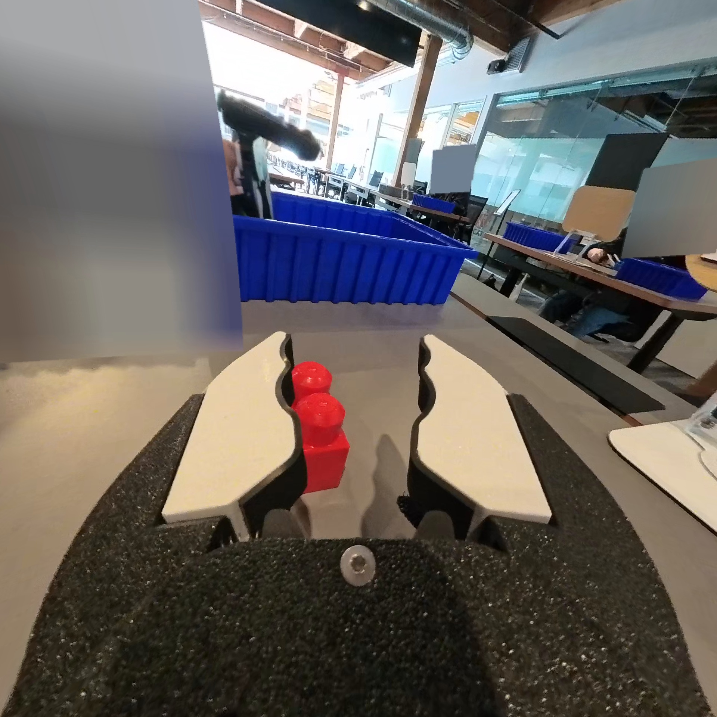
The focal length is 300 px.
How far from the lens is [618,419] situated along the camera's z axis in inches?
13.30

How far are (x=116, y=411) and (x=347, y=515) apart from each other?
16.9 cm

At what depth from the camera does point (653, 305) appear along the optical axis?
1.791 meters

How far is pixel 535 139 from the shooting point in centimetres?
425.4

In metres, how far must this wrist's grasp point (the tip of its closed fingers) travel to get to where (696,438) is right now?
0.421

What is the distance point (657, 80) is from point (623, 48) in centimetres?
58.3

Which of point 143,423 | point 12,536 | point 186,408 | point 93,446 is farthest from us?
point 143,423

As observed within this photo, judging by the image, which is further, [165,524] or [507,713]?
[165,524]

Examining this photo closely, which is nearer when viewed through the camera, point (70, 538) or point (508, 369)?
point (70, 538)

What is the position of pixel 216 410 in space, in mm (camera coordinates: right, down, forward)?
(-40, 14, 84)

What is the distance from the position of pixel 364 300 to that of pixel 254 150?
0.242 meters

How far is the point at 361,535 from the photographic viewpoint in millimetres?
169

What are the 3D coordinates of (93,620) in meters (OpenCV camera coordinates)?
(-0.040, 0.040, 0.046)

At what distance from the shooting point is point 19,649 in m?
0.108

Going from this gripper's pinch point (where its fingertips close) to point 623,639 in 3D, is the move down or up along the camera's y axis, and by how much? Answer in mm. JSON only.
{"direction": "down", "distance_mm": 51}

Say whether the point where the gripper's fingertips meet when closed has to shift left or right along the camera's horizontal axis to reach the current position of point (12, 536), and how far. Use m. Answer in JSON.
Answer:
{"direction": "left", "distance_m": 0.155}

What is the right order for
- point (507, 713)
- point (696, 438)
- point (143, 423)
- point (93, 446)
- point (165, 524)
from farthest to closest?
point (696, 438) > point (143, 423) > point (93, 446) > point (165, 524) > point (507, 713)

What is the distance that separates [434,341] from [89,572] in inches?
4.30

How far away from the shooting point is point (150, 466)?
69 mm

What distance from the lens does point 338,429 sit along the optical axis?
0.167 metres

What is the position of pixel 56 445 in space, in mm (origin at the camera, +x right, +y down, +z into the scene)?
(-174, 50, 174)

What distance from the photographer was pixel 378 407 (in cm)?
26.5

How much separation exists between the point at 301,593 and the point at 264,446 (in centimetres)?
3.5

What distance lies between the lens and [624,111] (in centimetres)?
338.3

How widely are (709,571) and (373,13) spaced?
239.59 inches

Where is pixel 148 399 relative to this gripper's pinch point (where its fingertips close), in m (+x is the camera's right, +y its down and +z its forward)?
(-0.151, 0.039, 0.075)
